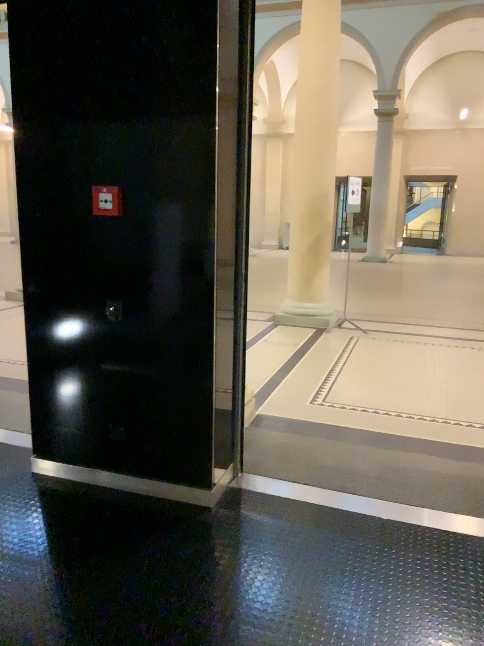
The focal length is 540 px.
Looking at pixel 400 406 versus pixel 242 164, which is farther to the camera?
pixel 400 406

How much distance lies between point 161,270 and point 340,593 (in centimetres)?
155

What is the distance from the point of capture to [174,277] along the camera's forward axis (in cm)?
250

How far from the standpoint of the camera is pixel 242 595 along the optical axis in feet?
6.80

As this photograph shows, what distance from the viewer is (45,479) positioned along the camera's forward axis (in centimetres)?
282

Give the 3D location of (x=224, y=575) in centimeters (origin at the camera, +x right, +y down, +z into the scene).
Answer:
(-7, 105, 217)

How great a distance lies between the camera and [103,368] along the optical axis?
2.69m

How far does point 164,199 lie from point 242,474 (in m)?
1.53

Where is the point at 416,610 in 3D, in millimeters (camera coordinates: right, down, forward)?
(653, 1100, 2010)

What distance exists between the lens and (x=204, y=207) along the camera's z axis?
2367 millimetres

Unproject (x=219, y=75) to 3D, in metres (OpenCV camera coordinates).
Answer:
(-0.09, -1.00, 2.25)

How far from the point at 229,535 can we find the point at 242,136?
1.86m

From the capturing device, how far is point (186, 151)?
2350 mm

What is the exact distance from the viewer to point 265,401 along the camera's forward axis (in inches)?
160

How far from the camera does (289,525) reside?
2.50 metres

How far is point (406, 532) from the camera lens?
245cm

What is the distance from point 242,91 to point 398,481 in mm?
2153

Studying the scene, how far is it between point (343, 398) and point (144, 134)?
8.46 ft

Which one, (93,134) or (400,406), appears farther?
(400,406)

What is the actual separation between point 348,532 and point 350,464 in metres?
0.68
